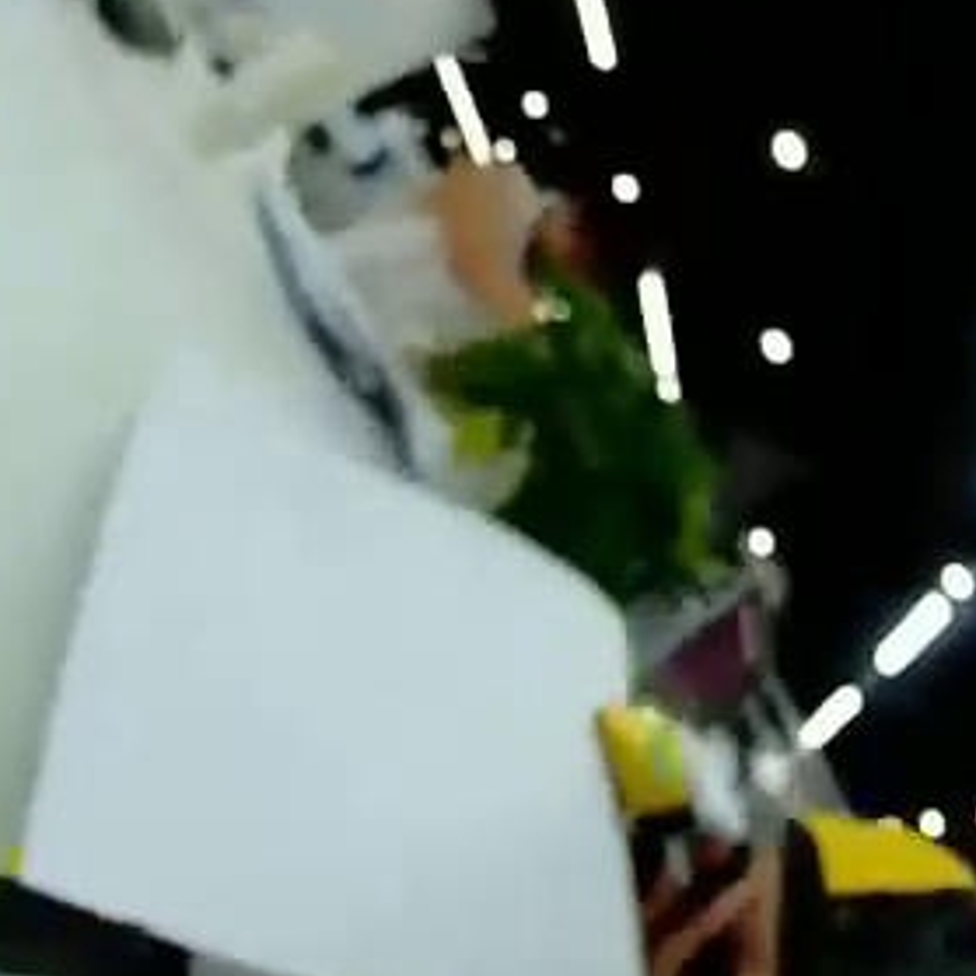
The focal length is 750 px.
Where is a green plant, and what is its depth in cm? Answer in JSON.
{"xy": [620, 474], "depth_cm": 62.4}
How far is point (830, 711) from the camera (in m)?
5.496
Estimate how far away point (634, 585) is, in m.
0.685
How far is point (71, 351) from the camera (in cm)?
18.6
